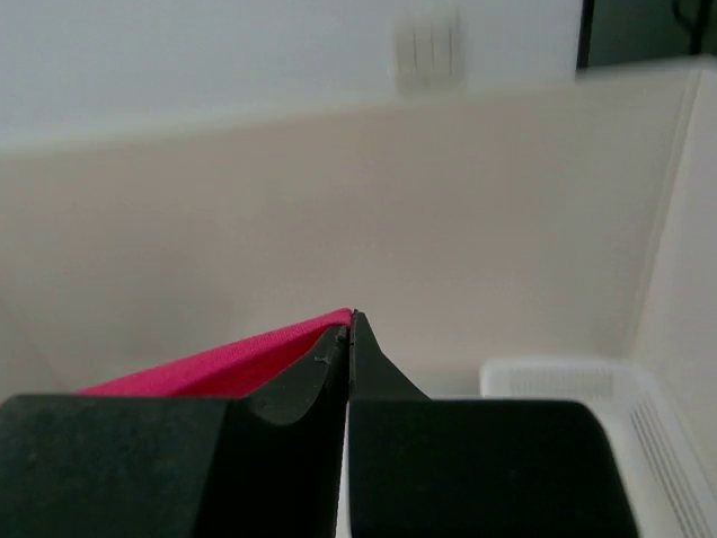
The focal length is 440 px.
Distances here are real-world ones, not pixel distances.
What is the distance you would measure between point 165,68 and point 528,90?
0.495m

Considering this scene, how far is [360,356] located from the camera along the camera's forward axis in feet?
0.337

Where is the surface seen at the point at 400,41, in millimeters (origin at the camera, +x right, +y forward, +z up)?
(55, 567, 295)

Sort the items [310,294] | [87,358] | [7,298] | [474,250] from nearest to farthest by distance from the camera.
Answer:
[474,250] < [310,294] < [7,298] < [87,358]

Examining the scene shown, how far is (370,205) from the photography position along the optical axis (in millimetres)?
657

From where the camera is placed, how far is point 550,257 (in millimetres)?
673

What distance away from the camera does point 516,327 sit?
76.1 cm

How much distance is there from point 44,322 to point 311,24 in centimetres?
77.9

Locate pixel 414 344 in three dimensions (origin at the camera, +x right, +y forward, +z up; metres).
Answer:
(0.103, 0.812, -0.139)

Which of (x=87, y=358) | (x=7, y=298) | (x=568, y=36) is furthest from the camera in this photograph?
(x=87, y=358)

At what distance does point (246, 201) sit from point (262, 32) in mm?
235

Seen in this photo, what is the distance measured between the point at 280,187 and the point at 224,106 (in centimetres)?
14.0

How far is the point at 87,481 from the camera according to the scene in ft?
0.101

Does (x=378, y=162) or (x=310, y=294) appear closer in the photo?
(x=378, y=162)

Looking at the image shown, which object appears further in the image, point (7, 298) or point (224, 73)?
point (7, 298)

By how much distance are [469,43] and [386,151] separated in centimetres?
17.3

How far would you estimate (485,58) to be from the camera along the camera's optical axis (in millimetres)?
569

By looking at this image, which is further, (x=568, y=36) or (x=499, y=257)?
(x=499, y=257)

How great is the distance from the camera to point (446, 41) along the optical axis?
0.561 metres

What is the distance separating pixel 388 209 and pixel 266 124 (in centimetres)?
20.9

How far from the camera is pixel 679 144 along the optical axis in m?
0.555

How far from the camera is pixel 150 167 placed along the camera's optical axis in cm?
66.7

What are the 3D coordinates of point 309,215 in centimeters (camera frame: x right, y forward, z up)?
(-7.5, 68.0, 8.1)
